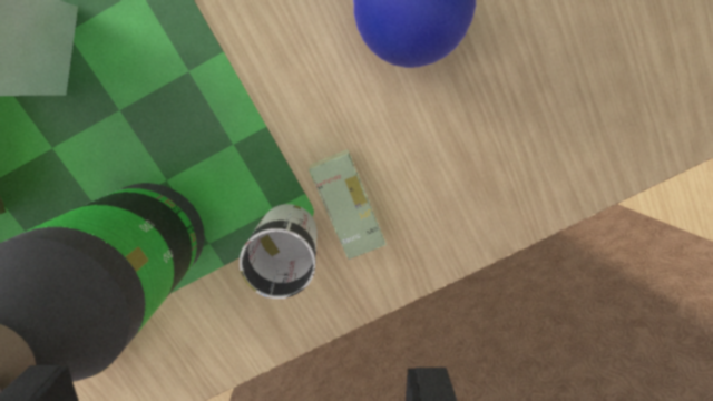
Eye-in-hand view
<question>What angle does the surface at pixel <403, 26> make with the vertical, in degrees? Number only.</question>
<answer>55</answer>
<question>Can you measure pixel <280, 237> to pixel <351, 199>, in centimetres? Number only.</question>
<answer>5</answer>
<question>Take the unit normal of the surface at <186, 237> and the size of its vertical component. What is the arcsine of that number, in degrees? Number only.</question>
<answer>0</answer>
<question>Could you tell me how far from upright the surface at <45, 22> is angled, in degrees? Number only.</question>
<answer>0</answer>
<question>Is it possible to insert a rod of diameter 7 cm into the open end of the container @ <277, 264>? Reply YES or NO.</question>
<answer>NO</answer>
